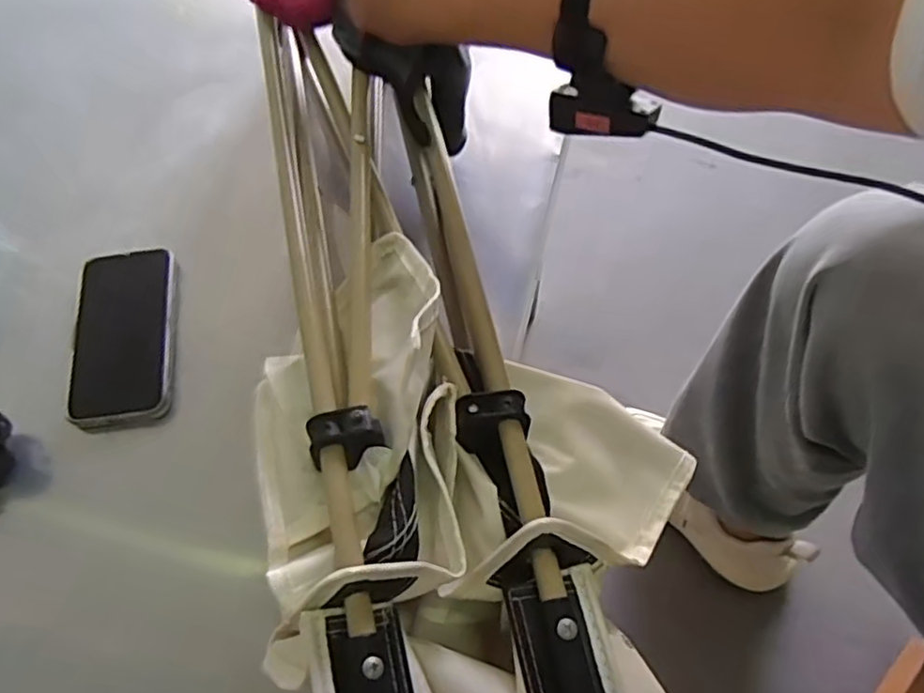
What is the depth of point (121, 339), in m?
0.51
